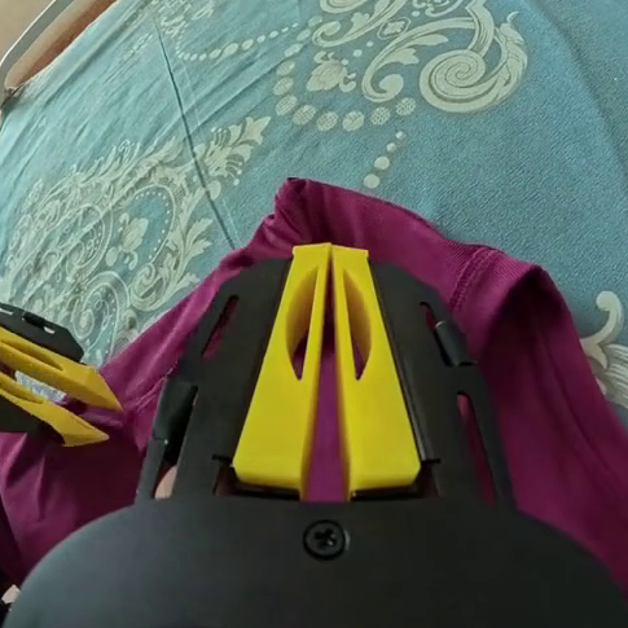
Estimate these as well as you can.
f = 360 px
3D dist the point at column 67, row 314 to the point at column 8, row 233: 34.5 centimetres
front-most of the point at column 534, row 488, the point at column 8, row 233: the point at column 534, row 488
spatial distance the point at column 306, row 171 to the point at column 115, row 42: 67.7 centimetres
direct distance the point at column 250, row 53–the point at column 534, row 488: 57.5 centimetres
